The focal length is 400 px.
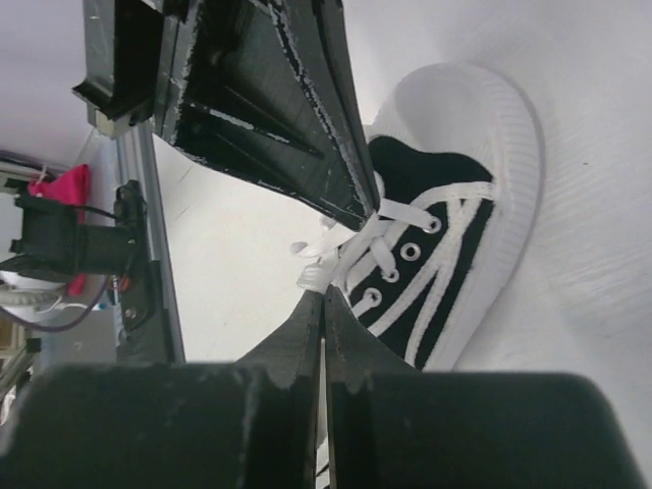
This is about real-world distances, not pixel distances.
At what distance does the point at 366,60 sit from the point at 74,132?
2.149 feet

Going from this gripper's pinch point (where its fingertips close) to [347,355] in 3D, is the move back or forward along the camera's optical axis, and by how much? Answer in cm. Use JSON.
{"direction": "back", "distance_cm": 6.6}

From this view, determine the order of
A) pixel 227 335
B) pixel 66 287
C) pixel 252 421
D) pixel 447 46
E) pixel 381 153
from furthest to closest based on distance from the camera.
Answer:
1. pixel 66 287
2. pixel 227 335
3. pixel 447 46
4. pixel 381 153
5. pixel 252 421

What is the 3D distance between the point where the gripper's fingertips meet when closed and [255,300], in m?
0.206

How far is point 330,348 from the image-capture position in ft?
0.292

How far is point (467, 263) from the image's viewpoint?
0.182 meters

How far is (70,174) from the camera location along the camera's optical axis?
67.5 centimetres

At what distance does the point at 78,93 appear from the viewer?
121 mm

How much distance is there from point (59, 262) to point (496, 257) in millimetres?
447

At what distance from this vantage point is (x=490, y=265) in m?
0.186

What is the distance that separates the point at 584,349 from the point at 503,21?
0.584ft

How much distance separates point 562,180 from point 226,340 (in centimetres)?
29.7

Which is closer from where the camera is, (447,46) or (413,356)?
(413,356)

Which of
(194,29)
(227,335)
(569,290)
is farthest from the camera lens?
(227,335)

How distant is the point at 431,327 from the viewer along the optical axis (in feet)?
0.612

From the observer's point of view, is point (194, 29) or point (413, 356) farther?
point (413, 356)

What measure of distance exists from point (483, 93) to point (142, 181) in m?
0.461

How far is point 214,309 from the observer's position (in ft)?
1.271

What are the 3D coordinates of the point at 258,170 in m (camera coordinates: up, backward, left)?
(0.031, -0.154, 0.027)

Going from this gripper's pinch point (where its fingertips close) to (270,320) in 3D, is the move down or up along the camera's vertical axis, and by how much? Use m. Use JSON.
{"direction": "down", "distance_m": 0.041}

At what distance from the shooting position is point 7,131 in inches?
26.54

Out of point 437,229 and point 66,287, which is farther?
point 66,287

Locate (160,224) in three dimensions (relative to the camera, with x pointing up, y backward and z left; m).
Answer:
(0.031, -0.489, 0.206)

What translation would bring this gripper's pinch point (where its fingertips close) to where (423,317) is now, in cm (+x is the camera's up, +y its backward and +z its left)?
(-1.4, -3.8, -4.7)

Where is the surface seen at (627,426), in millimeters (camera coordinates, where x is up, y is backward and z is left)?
(-74, -166, -126)

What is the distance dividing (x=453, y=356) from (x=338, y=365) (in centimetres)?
13.5

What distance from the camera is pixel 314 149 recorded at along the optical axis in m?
0.141
